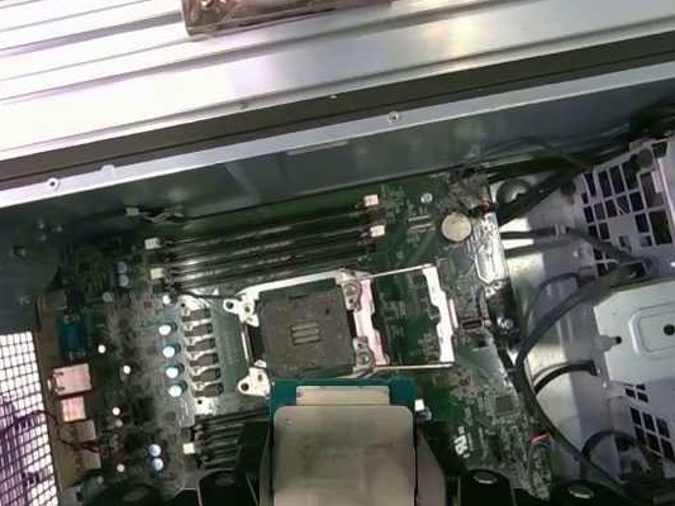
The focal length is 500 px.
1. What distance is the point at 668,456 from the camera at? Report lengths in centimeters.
I'd say 31.6 centimeters.
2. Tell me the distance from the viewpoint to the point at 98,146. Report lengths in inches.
Roughly 7.7 inches from the viewpoint.
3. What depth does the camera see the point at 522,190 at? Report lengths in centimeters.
36.6 centimeters.
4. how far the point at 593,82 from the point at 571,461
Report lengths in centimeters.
Just about 26.4 centimeters.
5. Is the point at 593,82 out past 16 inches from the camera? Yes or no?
No
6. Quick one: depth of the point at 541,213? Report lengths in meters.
Looks like 0.368 meters.
